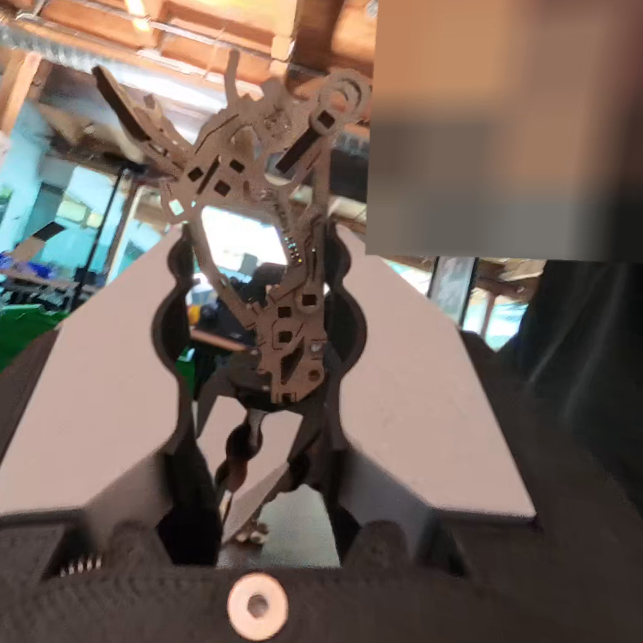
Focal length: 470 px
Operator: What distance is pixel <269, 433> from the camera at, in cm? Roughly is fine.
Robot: I'd say 32 cm.
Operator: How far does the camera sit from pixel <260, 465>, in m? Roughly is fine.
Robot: About 0.30 m.
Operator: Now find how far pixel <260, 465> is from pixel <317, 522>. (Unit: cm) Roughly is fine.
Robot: That's roughly 26 cm.
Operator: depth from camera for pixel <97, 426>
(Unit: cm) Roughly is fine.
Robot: About 7 cm from the camera.
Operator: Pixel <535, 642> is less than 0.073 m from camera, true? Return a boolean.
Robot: true
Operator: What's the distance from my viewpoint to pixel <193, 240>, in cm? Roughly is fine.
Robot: Close to 13 cm.
